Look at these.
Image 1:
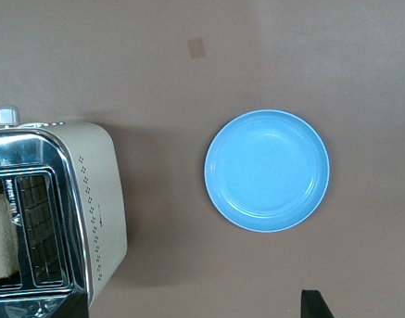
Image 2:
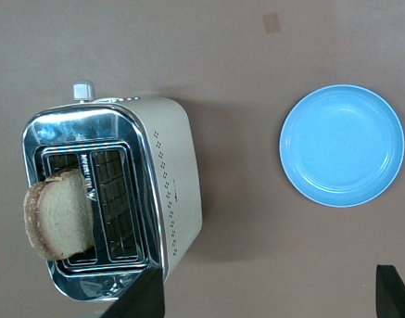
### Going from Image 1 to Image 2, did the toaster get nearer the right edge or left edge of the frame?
Right edge

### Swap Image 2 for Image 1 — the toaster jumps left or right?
Left

